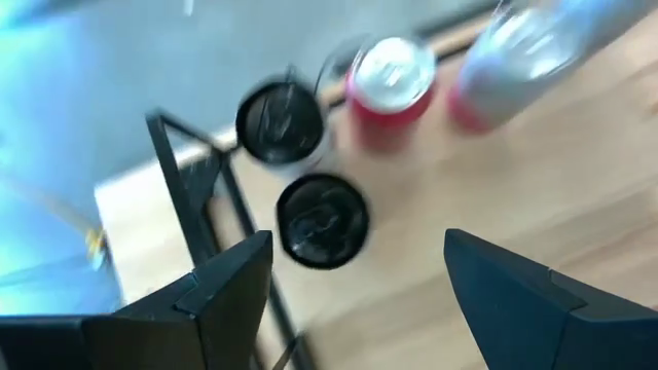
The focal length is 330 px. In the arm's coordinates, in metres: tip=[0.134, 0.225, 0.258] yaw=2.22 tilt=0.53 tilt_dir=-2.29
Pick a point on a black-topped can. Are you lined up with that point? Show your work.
Black-topped can: pixel (284, 134)
Where the gripper would land: (369, 246)
Error right in the picture ≈ -0.045 m
Error up in the picture ≈ 0.063 m
Picture right, in the arm's axes = (cos(yaw), sin(yaw)) = (cos(2.22), sin(2.22)) = (-0.605, 0.797)
Picture up, in the arm's axes = (-sin(yaw), cos(yaw)) = (-0.797, -0.605)
Move = error right × picture right + error up × picture up = -0.045 × (-0.605, 0.797) + 0.063 × (-0.797, -0.605) = (-0.023, -0.074) m
Target = tip + move = (0.134, 0.225) + (-0.023, -0.074) = (0.111, 0.151) m
Length of the move = √((-0.023)² + (-0.074)²) = 0.077 m
Lined up (within 0.02 m)? 0.077 ≥ 0.02, so no
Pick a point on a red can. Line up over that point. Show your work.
Red can: pixel (392, 75)
Where the gripper would land: (369, 246)
Error right in the picture ≈ 0.019 m
Error up in the picture ≈ 0.112 m
Picture right, in the arm's axes = (cos(yaw), sin(yaw)) = (cos(2.22), sin(2.22)) = (-0.605, 0.797)
Picture up, in the arm's axes = (-sin(yaw), cos(yaw)) = (-0.797, -0.605)
Move = error right × picture right + error up × picture up = 0.019 × (-0.605, 0.797) + 0.112 × (-0.797, -0.605) = (-0.101, -0.053) m
Target = tip + move = (0.134, 0.225) + (-0.101, -0.053) = (0.033, 0.172) m
Length of the move = √((-0.101)² + (-0.053)²) = 0.114 m
Already lined up (within 0.02 m)? 0.114 ≥ 0.02, so no
